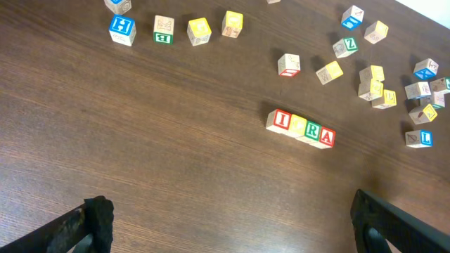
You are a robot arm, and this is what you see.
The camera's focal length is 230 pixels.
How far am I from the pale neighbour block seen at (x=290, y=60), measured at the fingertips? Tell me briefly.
That's about 15 in.
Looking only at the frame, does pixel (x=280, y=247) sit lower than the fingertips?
Yes.
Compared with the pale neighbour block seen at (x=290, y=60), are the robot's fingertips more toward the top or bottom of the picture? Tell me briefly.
The robot's fingertips are closer to the bottom edge than the pale neighbour block seen at (x=290, y=60).
